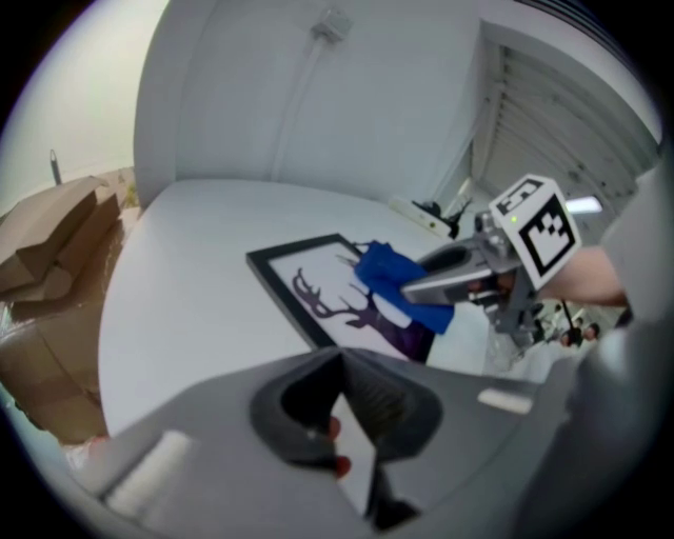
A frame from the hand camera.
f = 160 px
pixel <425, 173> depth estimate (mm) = 1034
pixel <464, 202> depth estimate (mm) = 3014
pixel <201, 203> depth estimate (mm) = 210
